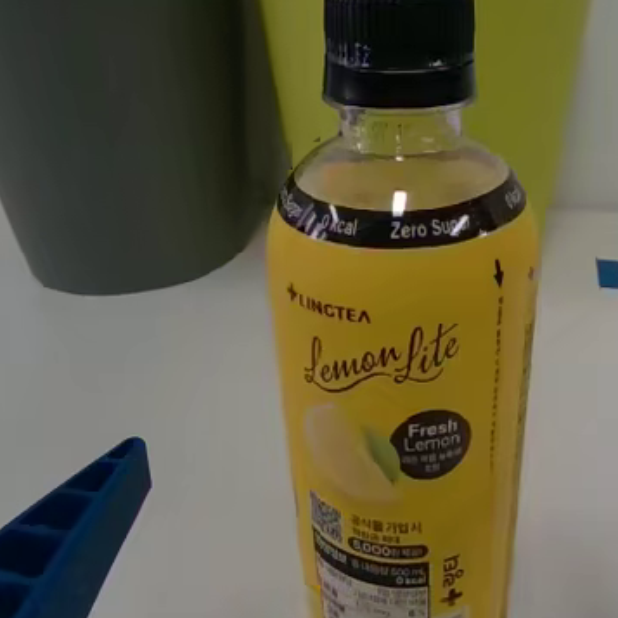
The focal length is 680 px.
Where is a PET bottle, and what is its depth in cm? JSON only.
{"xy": [404, 392], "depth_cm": 13.9}
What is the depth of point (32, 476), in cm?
29.7
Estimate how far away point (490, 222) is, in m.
0.134
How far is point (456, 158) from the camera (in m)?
0.136
